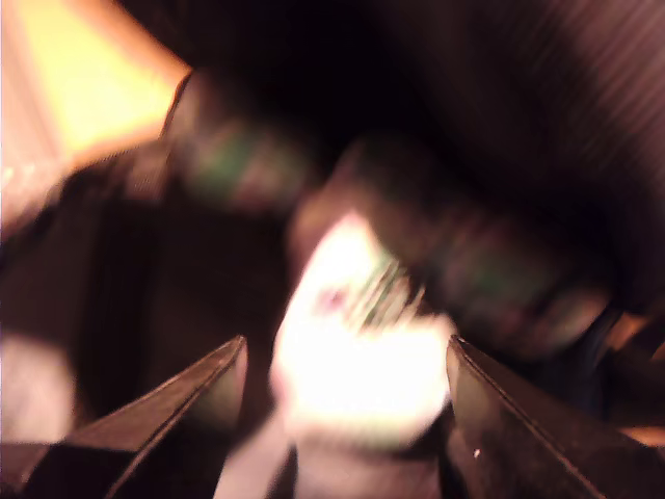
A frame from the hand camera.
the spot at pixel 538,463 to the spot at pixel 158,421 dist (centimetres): 6.8
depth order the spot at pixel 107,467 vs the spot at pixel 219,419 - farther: spot at pixel 219,419
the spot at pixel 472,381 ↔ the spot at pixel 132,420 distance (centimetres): 7.4
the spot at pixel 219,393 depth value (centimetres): 10.8
